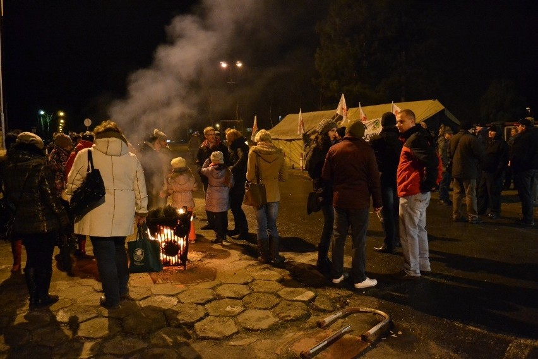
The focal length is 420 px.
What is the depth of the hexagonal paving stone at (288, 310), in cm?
435.9
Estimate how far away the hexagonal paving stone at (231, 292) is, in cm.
486.7
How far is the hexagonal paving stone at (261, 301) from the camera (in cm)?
461.3
